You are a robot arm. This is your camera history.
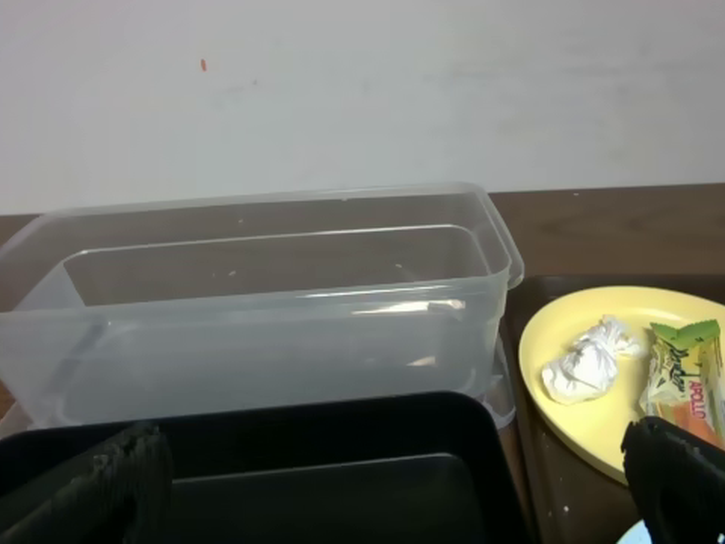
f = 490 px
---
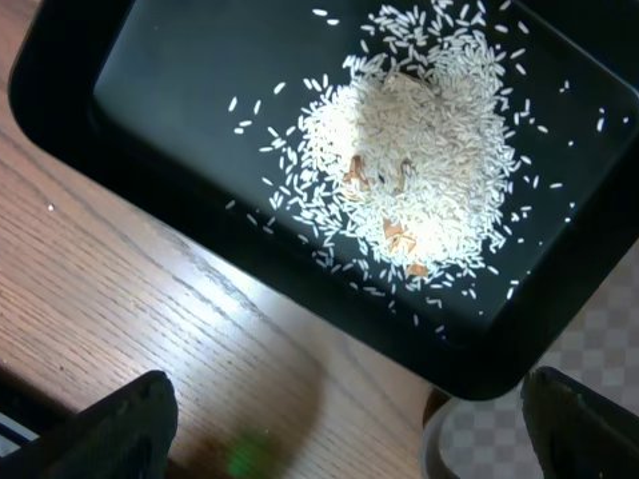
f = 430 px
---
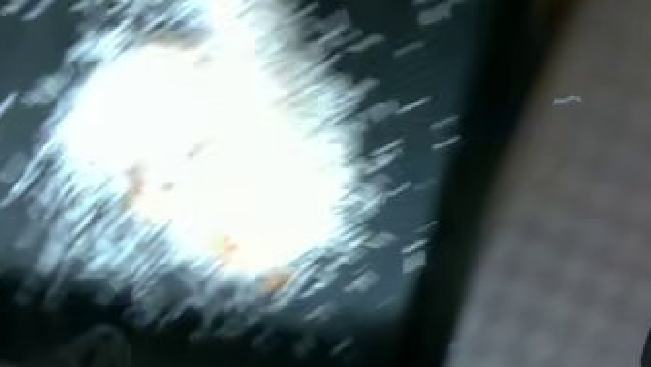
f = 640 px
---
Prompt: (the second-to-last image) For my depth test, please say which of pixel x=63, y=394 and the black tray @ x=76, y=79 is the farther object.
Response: Pixel x=63, y=394.

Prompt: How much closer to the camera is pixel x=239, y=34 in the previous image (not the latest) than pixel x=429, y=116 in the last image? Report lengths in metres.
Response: 0.033 m.

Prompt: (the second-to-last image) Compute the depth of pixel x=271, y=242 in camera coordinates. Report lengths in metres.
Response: 0.237 m.

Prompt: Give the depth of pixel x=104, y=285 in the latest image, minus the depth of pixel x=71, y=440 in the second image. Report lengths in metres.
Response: 0.188 m.

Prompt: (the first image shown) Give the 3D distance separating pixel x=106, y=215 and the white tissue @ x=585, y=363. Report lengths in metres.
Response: 0.346 m.

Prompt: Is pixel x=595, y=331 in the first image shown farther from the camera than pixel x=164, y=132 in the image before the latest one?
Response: Yes.

